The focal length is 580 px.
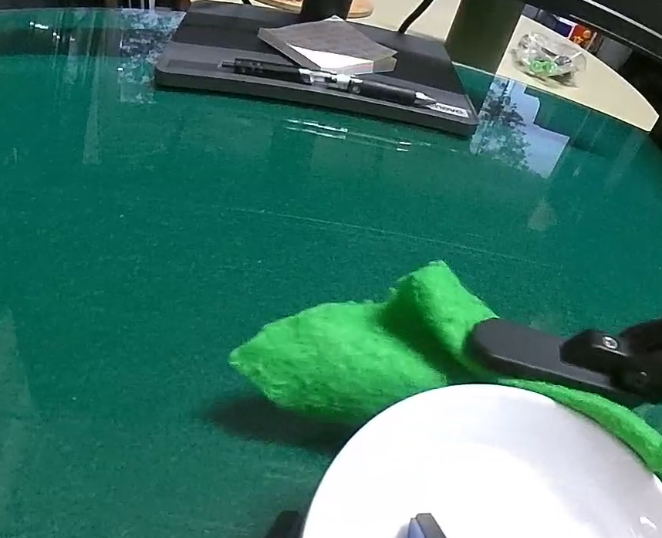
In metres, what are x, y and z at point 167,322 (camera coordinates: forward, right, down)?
(0.208, -0.061, 0.018)

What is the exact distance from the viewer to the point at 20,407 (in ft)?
0.55

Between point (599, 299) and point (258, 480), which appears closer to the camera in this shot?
point (258, 480)

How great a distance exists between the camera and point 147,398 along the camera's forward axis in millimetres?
181

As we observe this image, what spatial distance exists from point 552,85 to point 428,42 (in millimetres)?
306

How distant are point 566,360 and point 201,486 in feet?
0.38

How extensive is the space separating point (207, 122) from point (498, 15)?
438 millimetres

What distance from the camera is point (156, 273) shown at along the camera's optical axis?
22.5 centimetres

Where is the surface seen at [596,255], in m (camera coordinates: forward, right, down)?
(0.317, 0.157, -0.013)

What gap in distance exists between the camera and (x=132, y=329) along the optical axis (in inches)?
7.94

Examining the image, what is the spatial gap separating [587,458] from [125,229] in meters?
0.20

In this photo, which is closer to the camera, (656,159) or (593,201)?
(593,201)

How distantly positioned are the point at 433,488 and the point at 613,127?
1.644 feet

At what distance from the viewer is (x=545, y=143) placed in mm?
423

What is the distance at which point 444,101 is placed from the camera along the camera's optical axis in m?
0.39

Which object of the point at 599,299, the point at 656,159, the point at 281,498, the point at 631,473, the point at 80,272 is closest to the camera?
the point at 631,473

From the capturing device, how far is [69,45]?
386mm

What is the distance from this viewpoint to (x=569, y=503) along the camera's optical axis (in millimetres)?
142

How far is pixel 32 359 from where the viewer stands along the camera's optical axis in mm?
182

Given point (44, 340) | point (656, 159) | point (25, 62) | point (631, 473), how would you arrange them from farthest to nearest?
1. point (656, 159)
2. point (25, 62)
3. point (44, 340)
4. point (631, 473)

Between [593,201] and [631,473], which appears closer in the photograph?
[631,473]

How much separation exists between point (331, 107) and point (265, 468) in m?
0.26

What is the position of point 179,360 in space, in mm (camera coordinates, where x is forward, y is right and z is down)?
(196, -54, 31)
